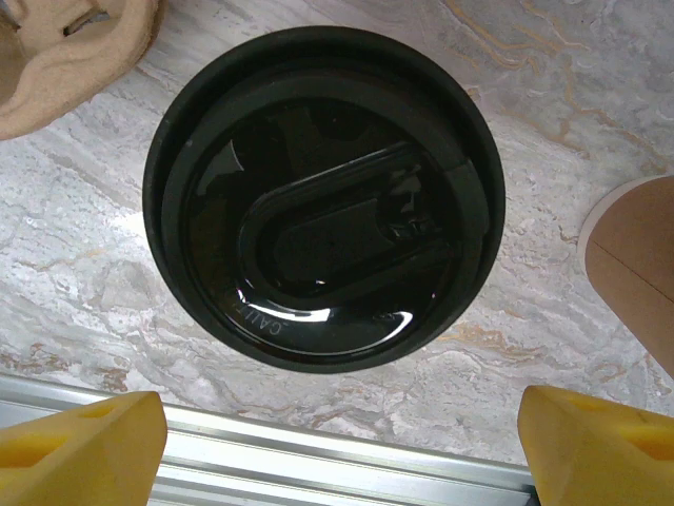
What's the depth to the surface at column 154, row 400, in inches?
I'd estimate 3.5 in.
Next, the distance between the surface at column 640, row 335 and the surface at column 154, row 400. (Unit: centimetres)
Close to 16.9 cm.
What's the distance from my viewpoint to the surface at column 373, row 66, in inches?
I'd estimate 3.3 in.
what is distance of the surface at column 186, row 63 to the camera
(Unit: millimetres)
172 mm.
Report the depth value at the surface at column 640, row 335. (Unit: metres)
Around 0.155 m.
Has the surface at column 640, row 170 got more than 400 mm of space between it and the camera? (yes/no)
no
